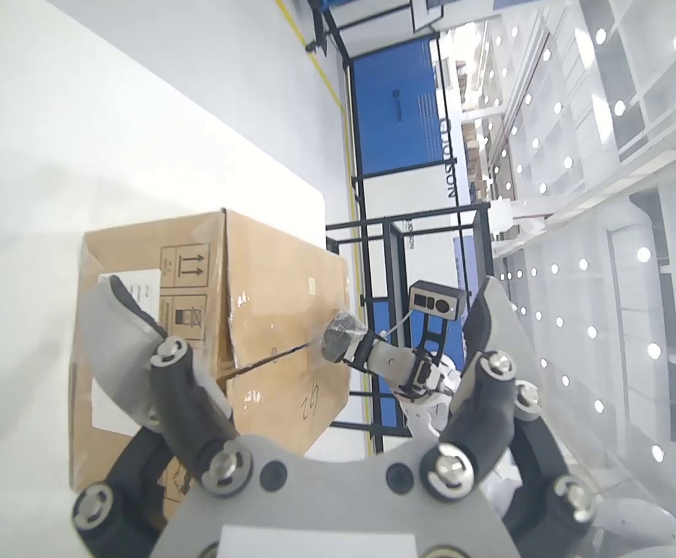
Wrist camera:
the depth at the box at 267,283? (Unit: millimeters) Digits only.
269

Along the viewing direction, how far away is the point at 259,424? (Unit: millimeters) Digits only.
249

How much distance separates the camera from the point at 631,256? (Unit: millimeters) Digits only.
4053

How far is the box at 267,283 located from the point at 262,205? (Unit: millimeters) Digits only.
327

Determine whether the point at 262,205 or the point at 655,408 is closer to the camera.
point at 262,205

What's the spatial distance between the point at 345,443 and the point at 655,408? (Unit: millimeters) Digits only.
4118

